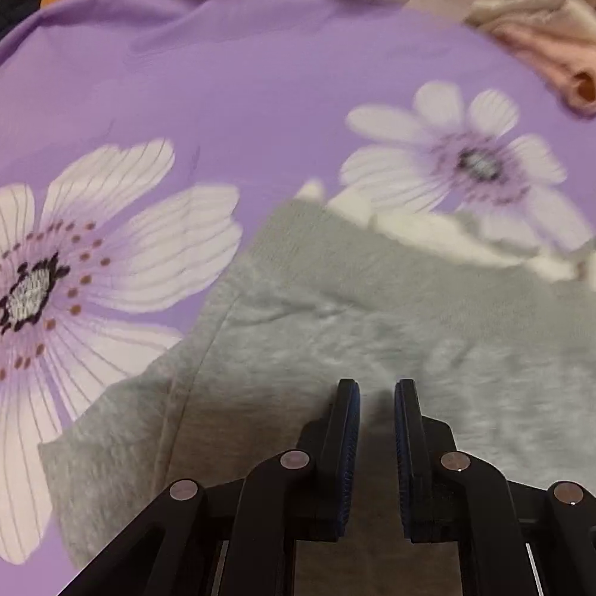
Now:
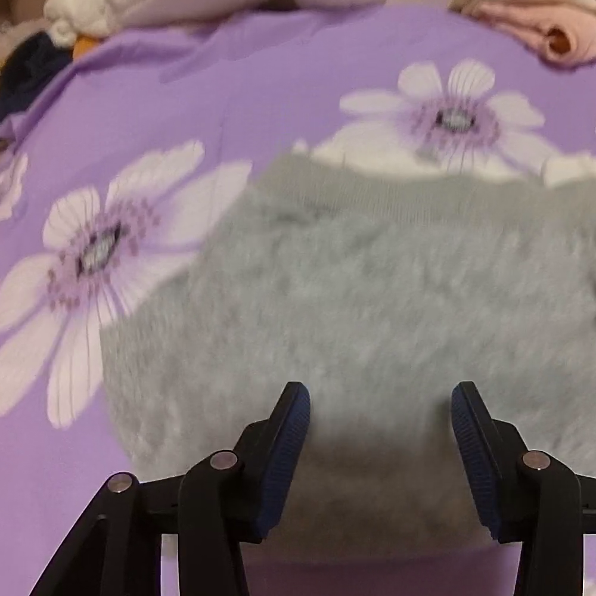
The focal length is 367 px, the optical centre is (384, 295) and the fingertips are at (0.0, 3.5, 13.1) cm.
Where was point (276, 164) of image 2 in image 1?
[283, 215]
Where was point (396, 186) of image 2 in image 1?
[439, 272]
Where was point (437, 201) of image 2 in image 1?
[485, 300]
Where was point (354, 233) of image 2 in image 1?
[386, 343]
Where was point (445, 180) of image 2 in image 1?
[498, 270]
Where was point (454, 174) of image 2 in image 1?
[511, 263]
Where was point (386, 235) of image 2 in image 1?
[425, 349]
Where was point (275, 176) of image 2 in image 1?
[281, 237]
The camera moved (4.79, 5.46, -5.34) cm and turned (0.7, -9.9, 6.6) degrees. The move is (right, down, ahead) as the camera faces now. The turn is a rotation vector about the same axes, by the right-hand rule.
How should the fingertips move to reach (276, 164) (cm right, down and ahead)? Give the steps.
Match in image 1: (283, 215)
Lens distortion: too large to triangulate
Depth by eye ≈ 21.9 cm
Right of the camera ≈ -6.9 cm
Down from the camera ≈ -8.5 cm
From the fingertips = (right, down, depth) − fingertips = (-6.9, -8.5, 21.9) − (0.0, 3.5, 13.1) = (-6.9, -12.0, 8.8) cm
Between the fingers? no
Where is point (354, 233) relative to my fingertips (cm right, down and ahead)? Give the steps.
Match in image 1: (386, 343)
Lens distortion: small
Corrected for the turn = (386, 343) rotated by (-0.7, 9.9, -6.6) degrees = (456, 344)
Parallax in y = 344 − 233 = 111 px
Pixels from centre = 344 − 295 = 49 px
Depth = (focal length × move down − pixels from centre × move ahead) ÷ parallax = (367 × 5.46 − 49 × (-5.34)) ÷ 111 = (2003.82 − (-261.66)) ÷ 111 = 2265.48 ÷ 111 = 20.4 cm
Right of the camera = (x − centre x) × depth ÷ focal length = (354 − 384) × 20.4 ÷ 367 = -1.7 cm
Down from the camera = (y − centre y) × depth ÷ focal length = (233 − 295) × 20.4 ÷ 367 = -3.4 cm
From the fingertips = (right, down, depth) − fingertips = (-1.7, -3.4, 20.4) − (0.0, 3.5, 13.1) = (-1.7, -6.9, 7.3) cm
Between the fingers? no
